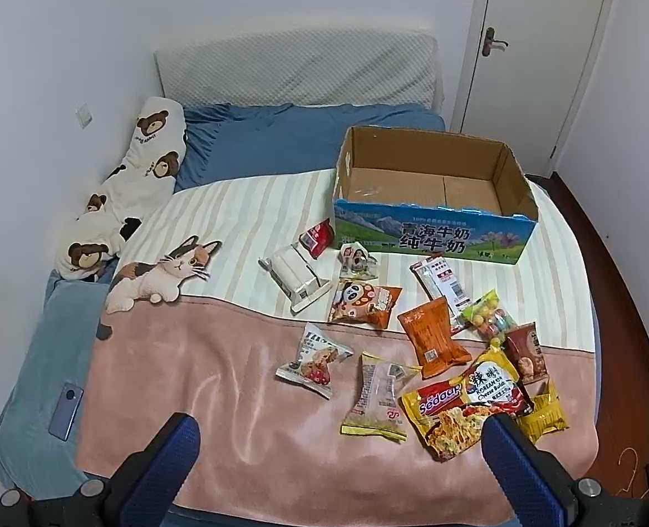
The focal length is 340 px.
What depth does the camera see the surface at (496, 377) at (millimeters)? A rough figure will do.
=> approx. 392 millimetres
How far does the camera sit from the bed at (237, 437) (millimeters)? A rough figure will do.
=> approx. 391 millimetres
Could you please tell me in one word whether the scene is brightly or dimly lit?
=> Brightly
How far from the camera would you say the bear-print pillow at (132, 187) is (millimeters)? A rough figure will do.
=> approx. 1270 millimetres
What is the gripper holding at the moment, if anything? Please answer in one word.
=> Nothing
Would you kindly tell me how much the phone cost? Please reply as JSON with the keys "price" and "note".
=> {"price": null, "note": "The price of the phone can't be told from the photo."}
